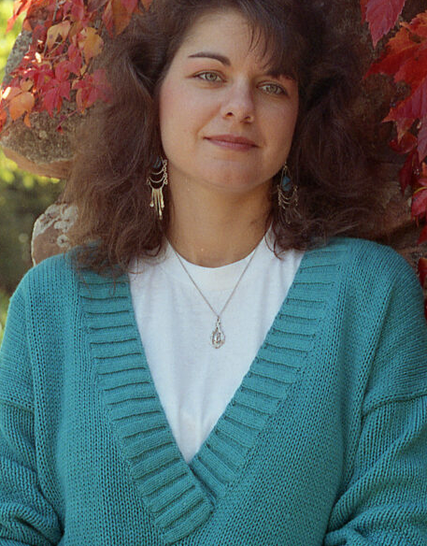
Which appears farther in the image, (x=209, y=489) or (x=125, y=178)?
(x=125, y=178)

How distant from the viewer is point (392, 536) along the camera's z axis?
60.1 inches

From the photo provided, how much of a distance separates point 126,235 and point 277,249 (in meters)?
0.30

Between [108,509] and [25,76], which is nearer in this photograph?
[108,509]

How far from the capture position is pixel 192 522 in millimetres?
1586

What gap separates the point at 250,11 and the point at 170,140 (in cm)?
29

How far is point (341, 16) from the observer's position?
2.01 meters

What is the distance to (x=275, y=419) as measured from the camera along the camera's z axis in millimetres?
1620

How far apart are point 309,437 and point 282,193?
21.0 inches

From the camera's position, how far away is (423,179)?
5.85ft

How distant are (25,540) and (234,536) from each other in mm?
380

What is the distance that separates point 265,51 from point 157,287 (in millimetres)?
499

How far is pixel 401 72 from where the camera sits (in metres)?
1.66

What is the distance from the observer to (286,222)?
1.87 meters

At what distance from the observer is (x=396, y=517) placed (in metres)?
1.54

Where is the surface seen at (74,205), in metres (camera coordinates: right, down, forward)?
(-0.33, -0.16, 2.26)

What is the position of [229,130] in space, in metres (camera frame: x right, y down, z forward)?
(0.03, -0.27, 1.75)

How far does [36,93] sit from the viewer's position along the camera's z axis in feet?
7.08

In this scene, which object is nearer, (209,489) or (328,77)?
(209,489)

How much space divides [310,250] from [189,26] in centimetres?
50

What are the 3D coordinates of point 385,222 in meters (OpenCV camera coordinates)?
(0.36, -0.11, 1.95)
